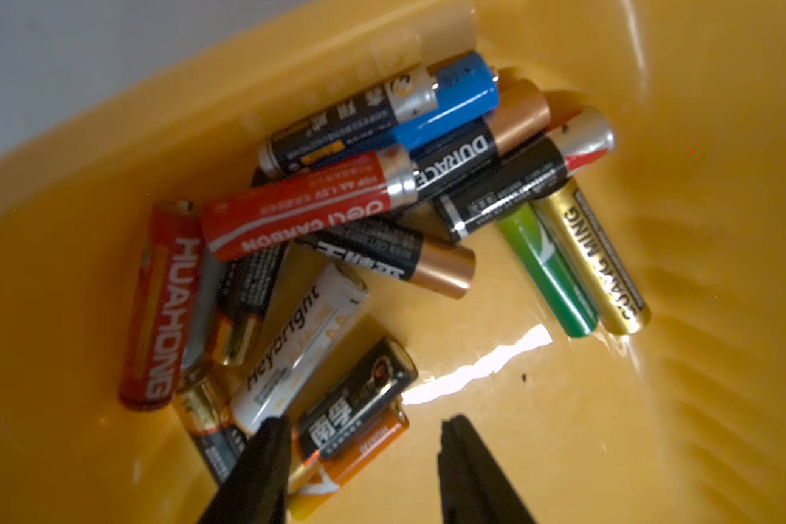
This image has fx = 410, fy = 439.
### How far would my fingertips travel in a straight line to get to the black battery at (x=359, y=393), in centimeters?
approx. 1.6 centimeters

